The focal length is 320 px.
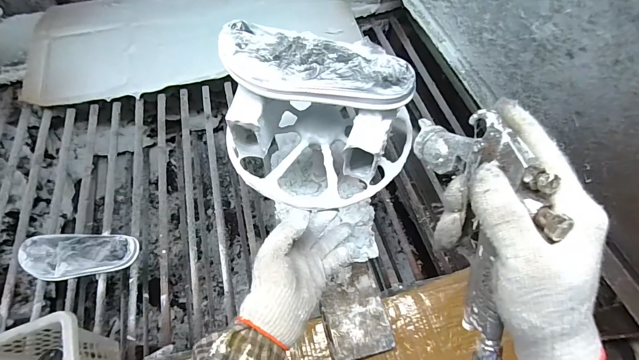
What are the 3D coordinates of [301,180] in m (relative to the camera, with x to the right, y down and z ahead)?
(-0.036, 0.002, 0.669)

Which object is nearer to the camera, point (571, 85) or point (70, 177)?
point (571, 85)

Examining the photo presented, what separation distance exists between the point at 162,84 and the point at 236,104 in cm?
64.8

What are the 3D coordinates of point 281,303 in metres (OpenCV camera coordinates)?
(-0.040, 0.129, 0.340)

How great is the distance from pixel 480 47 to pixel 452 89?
0.257 meters

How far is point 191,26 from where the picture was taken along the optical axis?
39.75 inches

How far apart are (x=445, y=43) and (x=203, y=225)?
3.076ft

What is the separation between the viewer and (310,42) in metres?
0.412

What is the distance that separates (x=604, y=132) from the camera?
46.3cm

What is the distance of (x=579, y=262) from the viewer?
188 mm

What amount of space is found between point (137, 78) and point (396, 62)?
889mm

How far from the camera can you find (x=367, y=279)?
0.607 meters

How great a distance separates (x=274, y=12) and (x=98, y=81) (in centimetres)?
57.5

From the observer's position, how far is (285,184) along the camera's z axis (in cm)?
66.9

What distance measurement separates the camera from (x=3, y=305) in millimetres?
686

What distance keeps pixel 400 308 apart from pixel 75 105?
106.8cm

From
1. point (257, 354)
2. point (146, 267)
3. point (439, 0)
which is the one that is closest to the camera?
point (257, 354)

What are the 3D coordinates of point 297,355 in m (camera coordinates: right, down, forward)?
(-0.038, 0.307, 0.567)

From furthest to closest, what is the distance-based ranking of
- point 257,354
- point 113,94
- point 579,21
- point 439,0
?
1. point 113,94
2. point 439,0
3. point 579,21
4. point 257,354

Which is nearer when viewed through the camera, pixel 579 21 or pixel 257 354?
pixel 257 354

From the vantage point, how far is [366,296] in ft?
1.942

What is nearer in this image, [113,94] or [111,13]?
[113,94]

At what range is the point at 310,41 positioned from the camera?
41.2 cm
